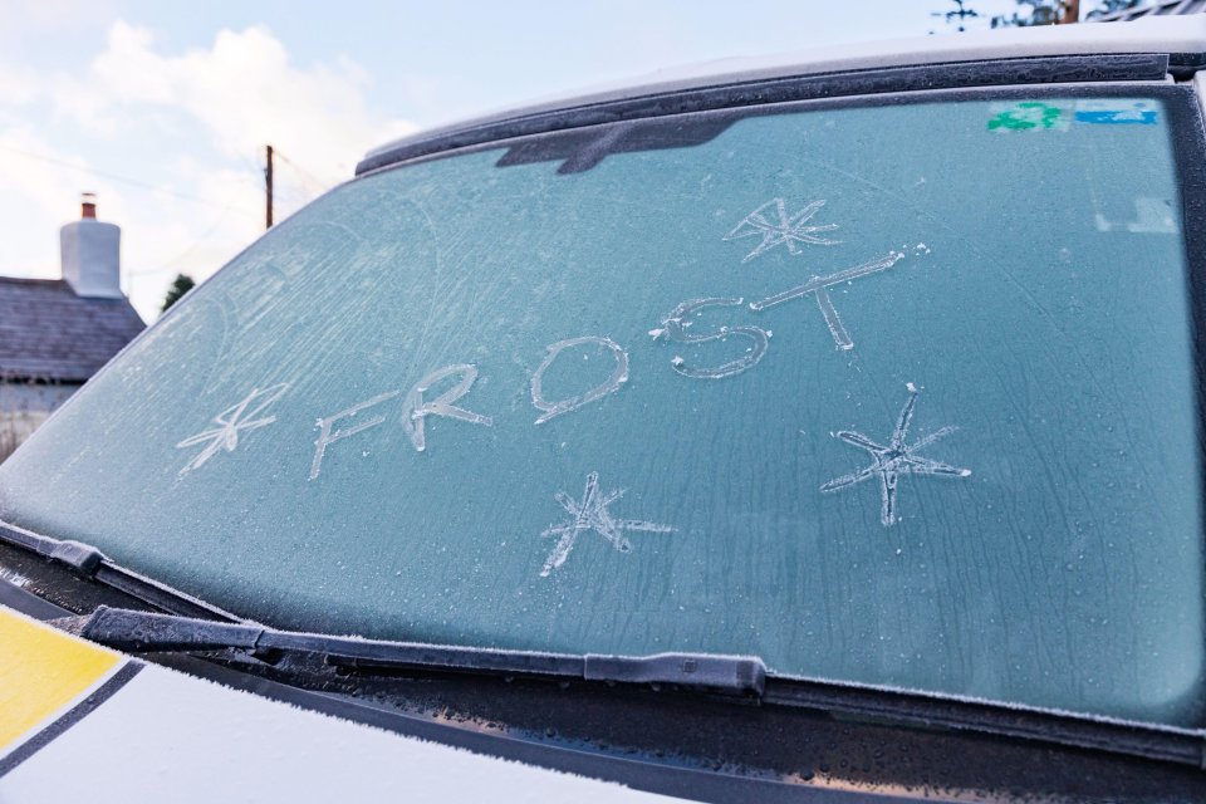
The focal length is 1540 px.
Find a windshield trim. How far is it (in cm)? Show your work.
Position in the image: (770, 97)
Edges: (356, 166), (1166, 59)
Span in pixels = √((1166 − 356)² + (166 − 59)²) = 817 px
Actual span ≈ 87.7 cm
Distance from the camera = focal length × actual span ÷ span in pixels = 1540 × 87.7 ÷ 817 = 165.3 cm
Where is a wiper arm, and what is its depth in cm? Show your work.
Position in the image: (416, 656)
Edges: (54, 621), (763, 681)
Span in pixels = √((763 − 54)² + (681 − 621)²) = 712 px
Actual span ≈ 56.3 cm
Distance from the camera = focal length × actual span ÷ span in pixels = 1540 × 56.3 ÷ 712 = 121.8 cm
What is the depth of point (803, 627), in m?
1.153
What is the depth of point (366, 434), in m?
1.412
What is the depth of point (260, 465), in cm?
144.3
